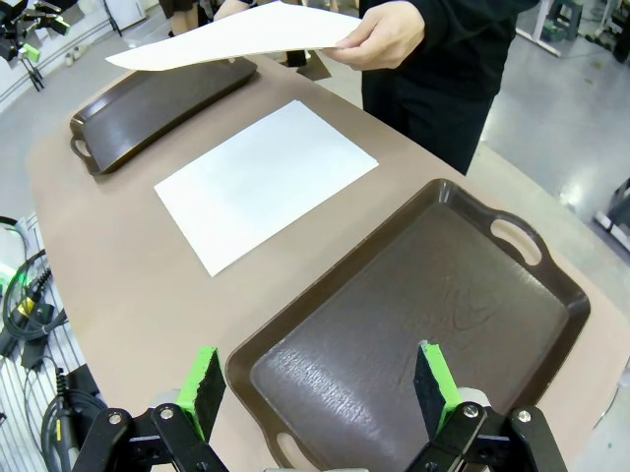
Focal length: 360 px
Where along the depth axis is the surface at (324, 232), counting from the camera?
0.475 m
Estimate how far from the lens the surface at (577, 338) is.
0.340 m
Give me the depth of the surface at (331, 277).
0.419 m
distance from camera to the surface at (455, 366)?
0.367 m
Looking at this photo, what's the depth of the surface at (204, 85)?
0.673 m
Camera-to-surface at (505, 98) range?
1.916 m
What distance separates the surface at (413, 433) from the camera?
0.336 m
